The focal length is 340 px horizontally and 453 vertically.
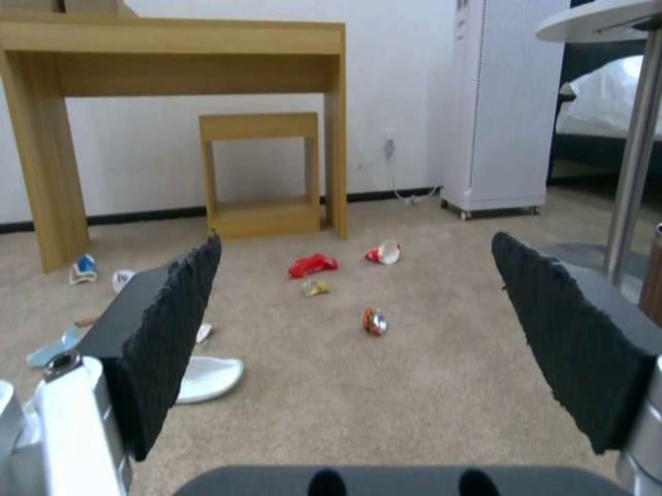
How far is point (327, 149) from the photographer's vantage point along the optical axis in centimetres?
184.8

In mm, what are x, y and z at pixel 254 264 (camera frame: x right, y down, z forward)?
(-342, 60, 1465)

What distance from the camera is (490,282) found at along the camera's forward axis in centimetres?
128.4

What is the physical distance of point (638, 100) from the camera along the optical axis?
1.200 metres

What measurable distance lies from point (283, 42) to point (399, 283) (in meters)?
0.950

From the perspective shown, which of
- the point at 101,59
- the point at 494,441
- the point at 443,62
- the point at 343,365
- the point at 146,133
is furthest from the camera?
the point at 443,62

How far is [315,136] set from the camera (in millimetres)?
1724

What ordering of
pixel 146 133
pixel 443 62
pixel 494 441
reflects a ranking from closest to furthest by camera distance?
pixel 494 441, pixel 146 133, pixel 443 62

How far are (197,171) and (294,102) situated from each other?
699 mm

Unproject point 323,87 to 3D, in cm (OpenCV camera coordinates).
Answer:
(-4.5, -67.8, 185.5)

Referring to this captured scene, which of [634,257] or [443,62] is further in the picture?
[443,62]

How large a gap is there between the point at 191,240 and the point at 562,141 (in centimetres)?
279.3

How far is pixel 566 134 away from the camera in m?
2.562

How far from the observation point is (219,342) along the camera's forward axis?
3.269 feet

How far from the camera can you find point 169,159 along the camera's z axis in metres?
2.030

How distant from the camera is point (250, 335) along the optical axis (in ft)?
3.348

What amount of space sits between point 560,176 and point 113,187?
3.360 meters

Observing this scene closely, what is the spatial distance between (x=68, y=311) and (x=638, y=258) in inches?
92.44

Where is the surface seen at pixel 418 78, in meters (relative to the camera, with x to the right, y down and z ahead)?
(0.607, -0.879, 2.280)

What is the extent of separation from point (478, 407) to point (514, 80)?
1.554 meters

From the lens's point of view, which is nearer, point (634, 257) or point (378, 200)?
point (634, 257)

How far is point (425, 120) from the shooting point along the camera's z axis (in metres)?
2.352

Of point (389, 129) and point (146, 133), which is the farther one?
point (389, 129)
